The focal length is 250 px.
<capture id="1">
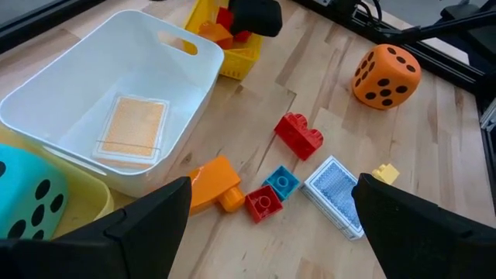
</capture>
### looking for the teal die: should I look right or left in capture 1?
left

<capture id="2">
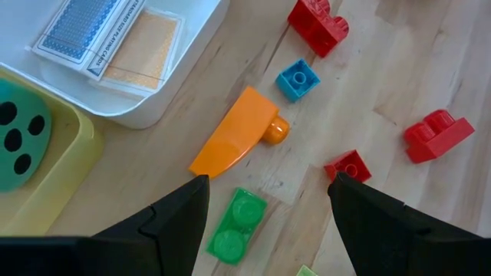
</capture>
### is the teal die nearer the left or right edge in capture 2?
left

